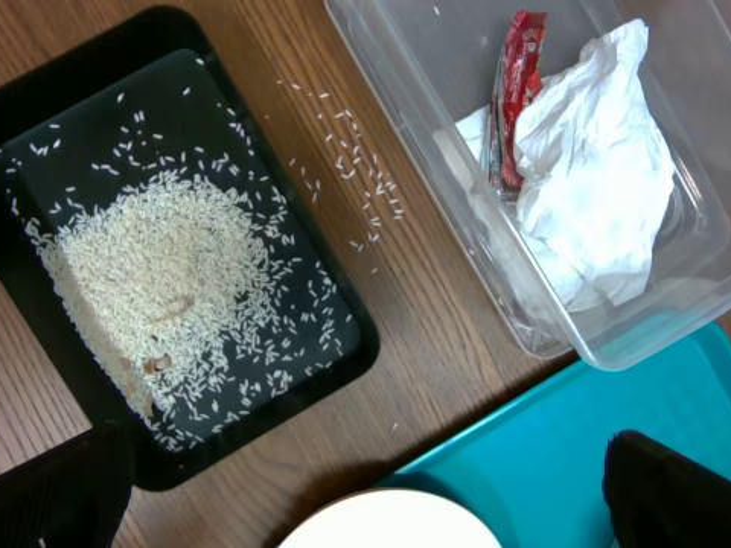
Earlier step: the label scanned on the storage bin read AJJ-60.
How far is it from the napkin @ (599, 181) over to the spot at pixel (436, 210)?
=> about 111 mm
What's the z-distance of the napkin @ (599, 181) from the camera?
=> about 326 mm
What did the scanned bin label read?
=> AJJ-60
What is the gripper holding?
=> The gripper isn't holding anything.
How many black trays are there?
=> There is one black tray.
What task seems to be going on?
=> Cleaning up a table
